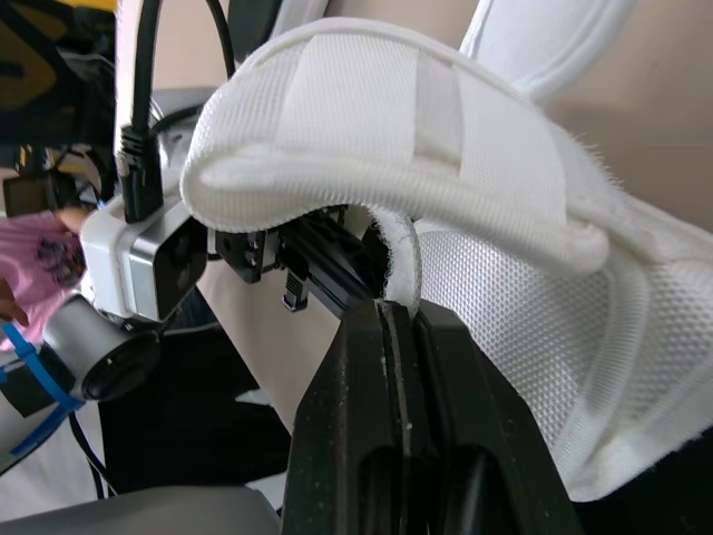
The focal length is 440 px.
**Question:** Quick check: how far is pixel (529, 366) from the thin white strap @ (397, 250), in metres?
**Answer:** 0.046 metres.

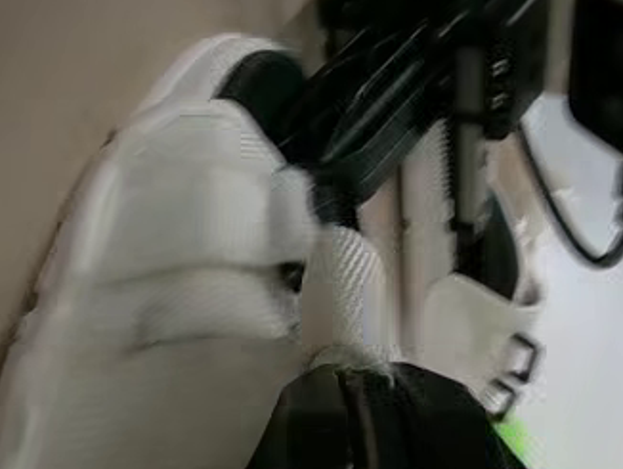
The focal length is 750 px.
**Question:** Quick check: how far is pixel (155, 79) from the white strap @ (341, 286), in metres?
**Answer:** 0.073 metres.

